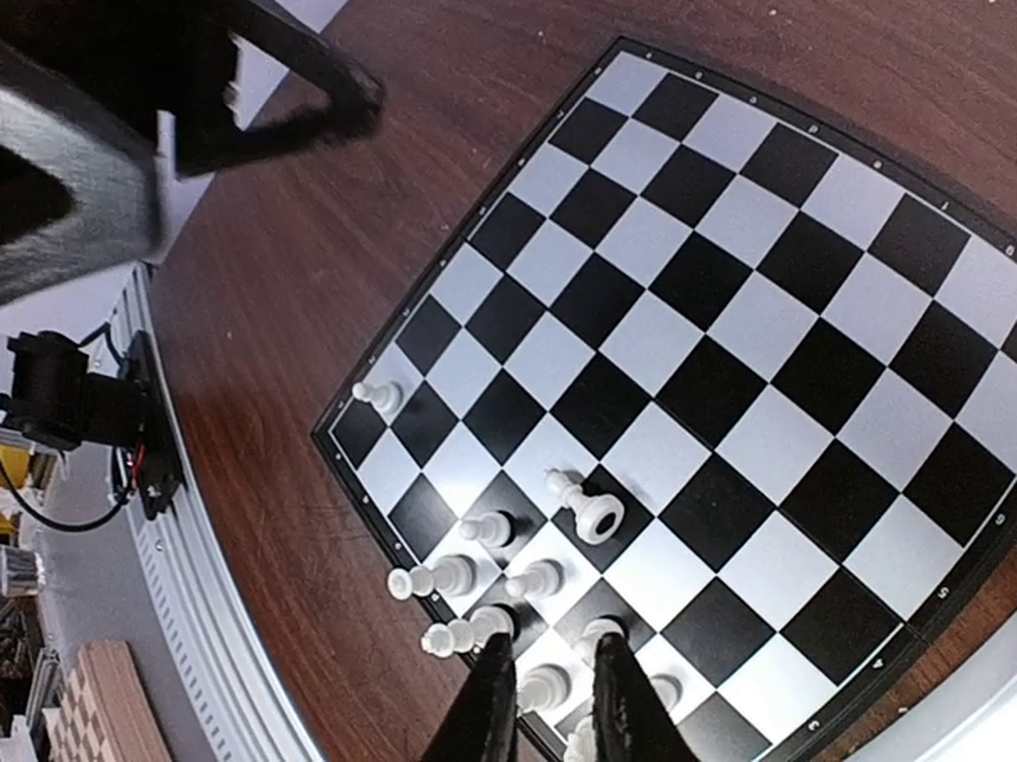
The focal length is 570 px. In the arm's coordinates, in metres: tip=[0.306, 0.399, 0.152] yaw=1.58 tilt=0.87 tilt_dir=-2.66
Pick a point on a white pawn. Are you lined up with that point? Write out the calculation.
White pawn: at (542, 578)
Going straight down, the gripper lands at: (706, 597)
Offset right in the image ≈ -0.062 m
Offset up in the image ≈ 0.009 m
Image right, in the arm's axes = (cos(yaw), sin(yaw)) = (cos(1.58), sin(1.58)) = (-0.009, 1.000)
Image up, in the arm's axes = (-sin(yaw), cos(yaw)) = (-1.000, -0.009)
Move = offset right × image right + offset up × image up = -0.062 × (-0.009, 1.000) + 0.009 × (-1.000, -0.009) = (-0.008, -0.062) m
New position = tip + move = (0.306, 0.399) + (-0.008, -0.062) = (0.298, 0.337) m
Distance to move = √((-0.008)² + (-0.062)²) = 0.063 m
Lined up (within 0.02 m)? 0.063 ≥ 0.02, so no
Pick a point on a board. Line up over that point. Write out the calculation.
Board: at (707, 307)
Going straight down, the gripper lands at: (706, 597)
Offset right in the image ≈ 0.010 m
Offset up in the image ≈ 0.108 m
Image right, in the arm's axes = (cos(yaw), sin(yaw)) = (cos(1.58), sin(1.58)) = (-0.009, 1.000)
Image up, in the arm's axes = (-sin(yaw), cos(yaw)) = (-1.000, -0.009)
Move = offset right × image right + offset up × image up = 0.010 × (-0.009, 1.000) + 0.108 × (-1.000, -0.009) = (-0.108, 0.009) m
New position = tip + move = (0.306, 0.399) + (-0.108, 0.009) = (0.198, 0.408) m
Distance to move = √((-0.108)² + 0.009²) = 0.108 m
Lined up before the move (within 0.02 m)? 0.108 ≥ 0.02, so no
